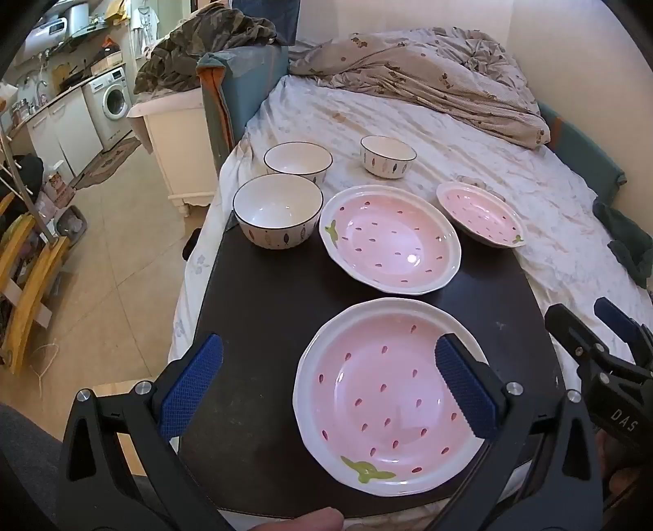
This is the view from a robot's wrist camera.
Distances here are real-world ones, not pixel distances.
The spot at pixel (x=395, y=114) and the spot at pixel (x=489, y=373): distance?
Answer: approximately 85 centimetres
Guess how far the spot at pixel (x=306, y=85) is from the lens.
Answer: approximately 89 centimetres
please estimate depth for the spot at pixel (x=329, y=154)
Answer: approximately 39 centimetres
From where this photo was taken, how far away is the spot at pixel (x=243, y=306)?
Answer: approximately 27 centimetres
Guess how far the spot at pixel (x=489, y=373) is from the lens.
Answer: approximately 7 centimetres
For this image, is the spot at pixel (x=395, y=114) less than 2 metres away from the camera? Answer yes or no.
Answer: yes
